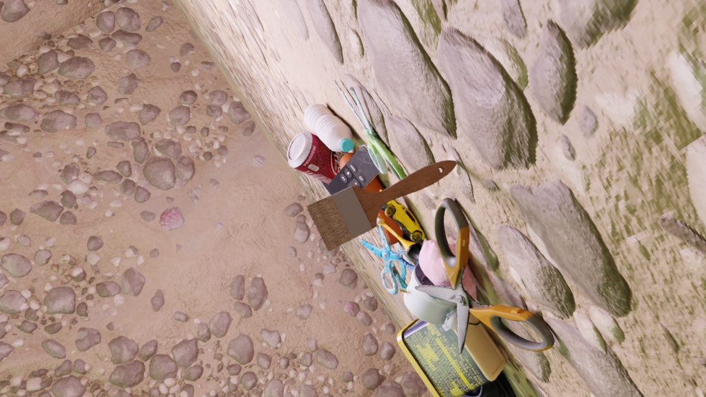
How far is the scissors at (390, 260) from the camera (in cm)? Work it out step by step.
Opposite edges: (361, 239), (405, 289)
Physical size across the line of sight ≈ 10.7 cm
Size in pixels = √((405 - 361)² + (289 - 239)²) = 67 px
Focal length ≈ 630 px
Depth = focal length · physical size / size in pixels = 630 · 10.7 / 67 = 100.6 cm
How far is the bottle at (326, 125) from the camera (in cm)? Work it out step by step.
Opposite edges: (306, 107), (353, 150)
Physical size across the line of sight ≈ 9.8 cm
Size in pixels = √((353 - 306)² + (150 - 107)²) = 64 px
Depth = focal length · physical size / size in pixels = 630 · 9.8 / 64 = 96.5 cm
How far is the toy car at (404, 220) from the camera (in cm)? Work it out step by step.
Opposite edges: (388, 201), (421, 245)
Physical size across the line of sight ≈ 8.0 cm
Size in pixels = √((421 - 388)² + (245 - 201)²) = 55 px
Depth = focal length · physical size / size in pixels = 630 · 8.0 / 55 = 91.6 cm
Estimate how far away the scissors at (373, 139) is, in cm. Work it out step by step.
Opposite edges: (336, 82), (398, 180)
Physical size across the line of sight ≈ 15.3 cm
Size in pixels = √((398 - 336)² + (180 - 82)²) = 116 px
Depth = focal length · physical size / size in pixels = 630 · 15.3 / 116 = 83.1 cm
